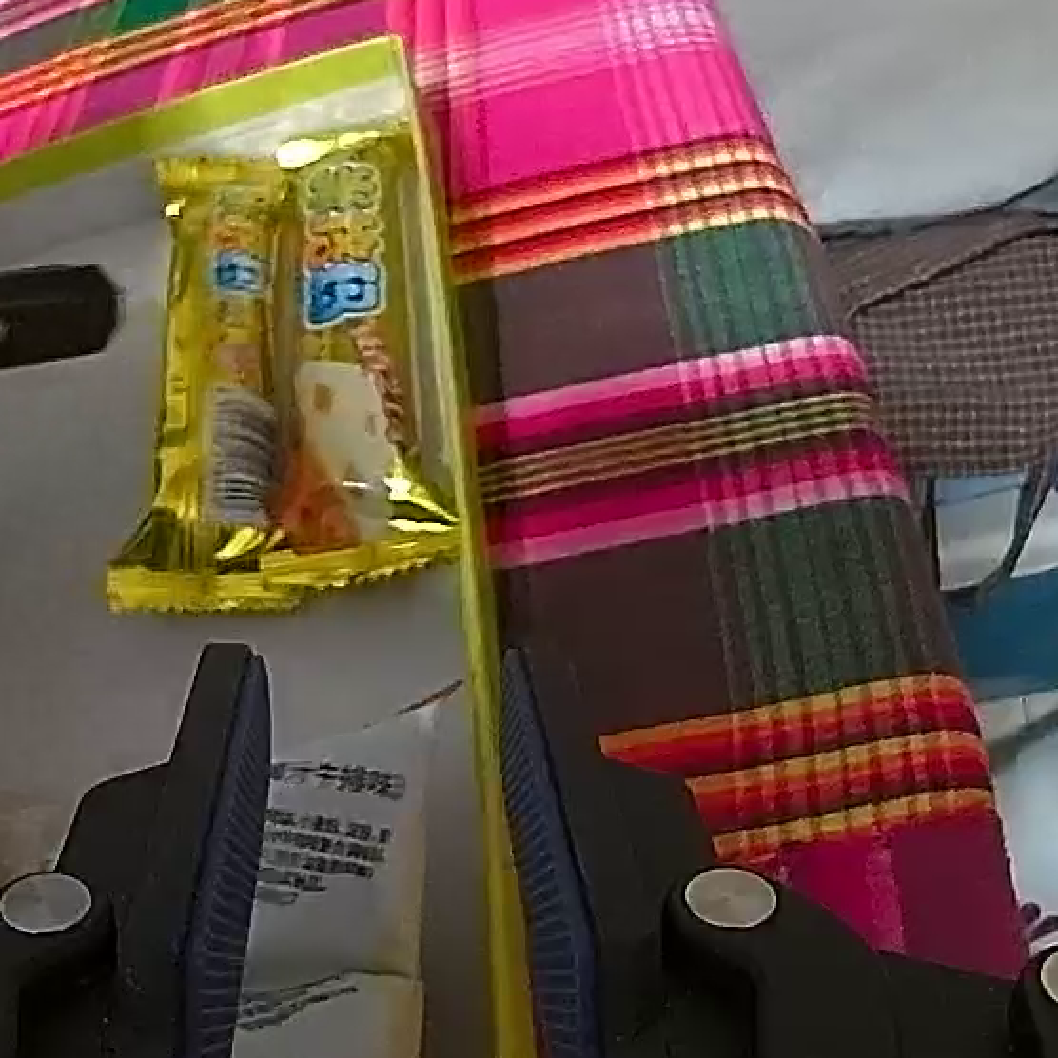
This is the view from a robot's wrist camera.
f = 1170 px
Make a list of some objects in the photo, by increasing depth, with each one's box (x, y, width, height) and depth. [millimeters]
1. yellow snack packet: [261, 129, 199, 461]; 206 mm
2. yellow snack packet: [105, 156, 188, 457]; 214 mm

